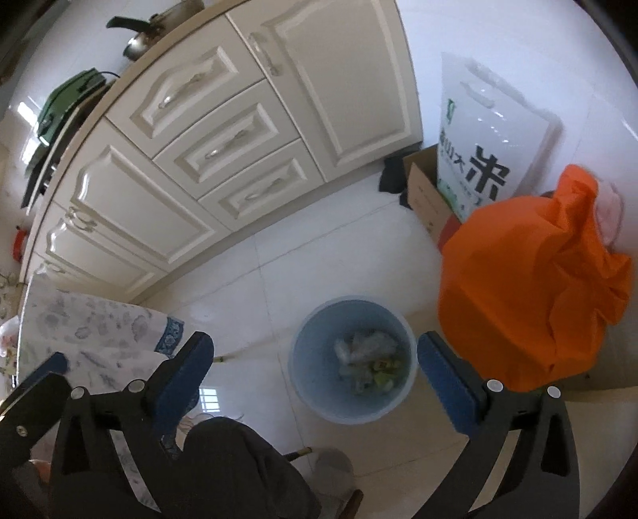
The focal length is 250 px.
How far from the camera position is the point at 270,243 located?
923 mm

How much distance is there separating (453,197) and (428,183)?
3.41 inches

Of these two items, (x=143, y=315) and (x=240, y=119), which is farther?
(x=240, y=119)

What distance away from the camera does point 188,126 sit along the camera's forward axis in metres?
0.513

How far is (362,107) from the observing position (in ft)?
2.016

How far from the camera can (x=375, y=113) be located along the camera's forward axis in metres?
0.638

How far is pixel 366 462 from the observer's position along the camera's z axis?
0.502m

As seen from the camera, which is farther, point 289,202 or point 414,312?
point 289,202

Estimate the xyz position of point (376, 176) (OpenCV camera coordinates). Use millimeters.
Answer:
(241, -322, 872)

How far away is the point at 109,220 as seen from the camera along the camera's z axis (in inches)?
25.11

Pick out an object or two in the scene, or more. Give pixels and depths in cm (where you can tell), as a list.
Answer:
- white rice sack [486, 140]: 30.3 cm
- cardboard box [426, 196]: 58.8 cm
- orange bag [530, 288]

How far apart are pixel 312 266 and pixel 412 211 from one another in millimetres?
386

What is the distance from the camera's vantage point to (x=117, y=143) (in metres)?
0.453

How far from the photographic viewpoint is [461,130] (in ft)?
1.148

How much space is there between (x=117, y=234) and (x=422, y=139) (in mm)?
1181

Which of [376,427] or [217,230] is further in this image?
[217,230]

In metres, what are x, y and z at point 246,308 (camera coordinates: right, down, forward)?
(-0.238, 0.166, 0.851)

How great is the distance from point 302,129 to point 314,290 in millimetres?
495
